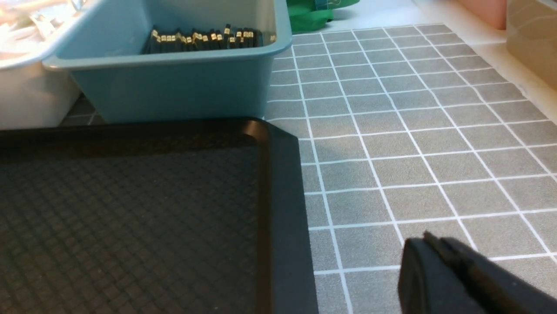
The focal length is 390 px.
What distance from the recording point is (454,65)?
0.516m

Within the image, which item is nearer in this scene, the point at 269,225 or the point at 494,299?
the point at 494,299

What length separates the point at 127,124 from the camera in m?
0.415

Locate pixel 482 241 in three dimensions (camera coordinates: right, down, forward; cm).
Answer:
(14.7, 5.8, 29.8)

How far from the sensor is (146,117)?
41.3 centimetres

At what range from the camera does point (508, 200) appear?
0.328 m

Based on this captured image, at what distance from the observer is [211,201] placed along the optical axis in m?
0.335

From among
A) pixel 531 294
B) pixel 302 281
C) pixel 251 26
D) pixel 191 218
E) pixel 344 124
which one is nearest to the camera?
pixel 531 294

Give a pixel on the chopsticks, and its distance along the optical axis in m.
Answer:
[205,39], 0.578 m

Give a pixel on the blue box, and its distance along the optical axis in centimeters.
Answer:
(174, 87), 37.9 centimeters

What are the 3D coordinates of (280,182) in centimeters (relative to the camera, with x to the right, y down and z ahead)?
(-0.4, 1.4, 30.6)

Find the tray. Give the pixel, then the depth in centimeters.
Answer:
(130,218), 32.4 centimeters

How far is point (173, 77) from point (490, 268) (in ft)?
1.094

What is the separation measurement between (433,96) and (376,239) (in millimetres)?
231

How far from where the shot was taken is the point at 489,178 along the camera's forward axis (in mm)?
350

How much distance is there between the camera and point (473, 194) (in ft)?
1.101

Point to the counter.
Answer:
[414,131]

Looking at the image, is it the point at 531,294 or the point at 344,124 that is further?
the point at 344,124

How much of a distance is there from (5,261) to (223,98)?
226 millimetres

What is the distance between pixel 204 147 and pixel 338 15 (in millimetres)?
395

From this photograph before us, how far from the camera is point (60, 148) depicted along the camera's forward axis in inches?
15.75
